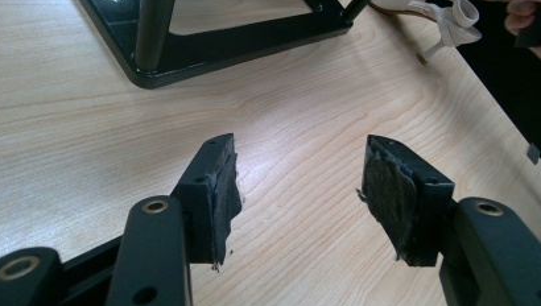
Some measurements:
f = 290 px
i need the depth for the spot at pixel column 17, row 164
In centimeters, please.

about 14.4 centimeters

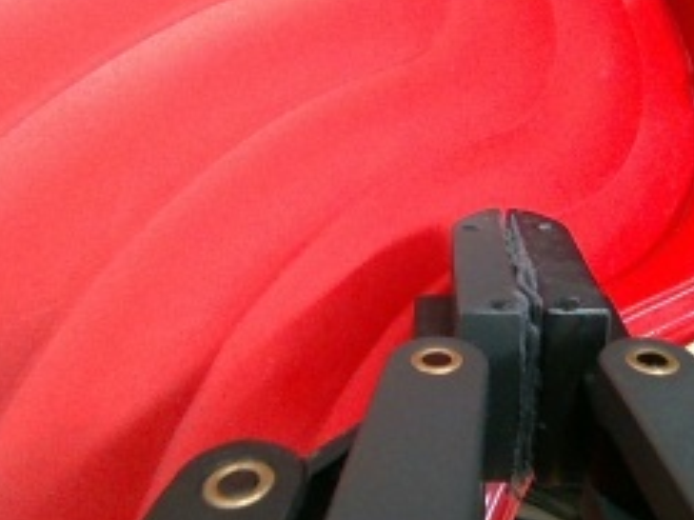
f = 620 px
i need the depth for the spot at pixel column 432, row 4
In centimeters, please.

about 11.6 centimeters

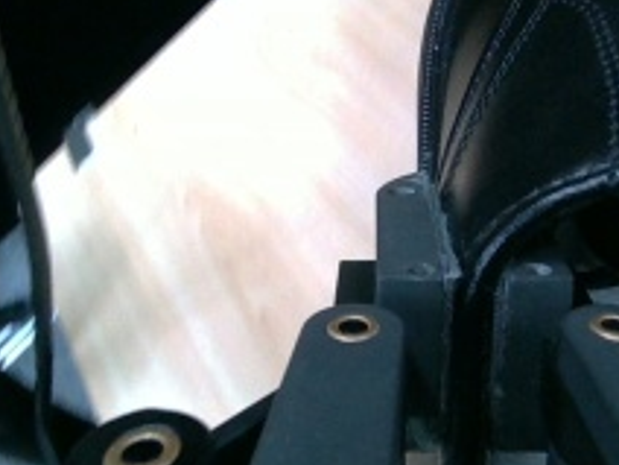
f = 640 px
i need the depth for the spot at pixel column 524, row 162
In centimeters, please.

about 8.6 centimeters

